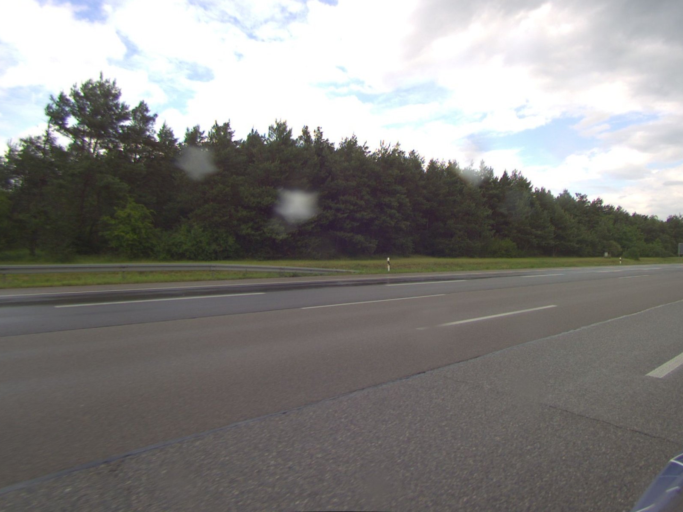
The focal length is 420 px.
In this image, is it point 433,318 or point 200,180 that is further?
point 200,180

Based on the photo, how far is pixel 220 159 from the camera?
113 ft

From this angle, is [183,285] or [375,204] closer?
[183,285]

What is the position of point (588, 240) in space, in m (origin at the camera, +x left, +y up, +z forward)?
(-45.39, 2.76, 77.64)

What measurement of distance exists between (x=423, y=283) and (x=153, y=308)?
1195cm

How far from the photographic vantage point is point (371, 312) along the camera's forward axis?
1001 cm

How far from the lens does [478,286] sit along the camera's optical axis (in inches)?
699

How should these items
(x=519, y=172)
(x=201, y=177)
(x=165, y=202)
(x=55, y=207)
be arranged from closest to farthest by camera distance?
1. (x=55, y=207)
2. (x=201, y=177)
3. (x=165, y=202)
4. (x=519, y=172)

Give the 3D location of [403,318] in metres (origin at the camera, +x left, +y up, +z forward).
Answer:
(-1.34, -1.29, 9.13)

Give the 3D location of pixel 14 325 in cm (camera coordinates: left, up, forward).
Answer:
(600, -123, 782)

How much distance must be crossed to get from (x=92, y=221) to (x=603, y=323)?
35487 mm

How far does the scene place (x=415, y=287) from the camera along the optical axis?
55.2ft

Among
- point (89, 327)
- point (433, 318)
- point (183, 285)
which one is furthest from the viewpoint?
point (183, 285)

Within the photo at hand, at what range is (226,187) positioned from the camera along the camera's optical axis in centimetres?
3432

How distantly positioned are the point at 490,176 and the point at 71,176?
56521 millimetres

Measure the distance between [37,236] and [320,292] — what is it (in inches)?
938

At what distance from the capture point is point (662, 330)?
314 inches

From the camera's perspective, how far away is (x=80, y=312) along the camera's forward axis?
9247 mm

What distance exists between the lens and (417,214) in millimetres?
53790

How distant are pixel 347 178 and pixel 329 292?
3272 cm

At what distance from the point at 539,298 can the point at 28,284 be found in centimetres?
1796

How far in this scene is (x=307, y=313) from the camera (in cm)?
957

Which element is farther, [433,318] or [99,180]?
[99,180]
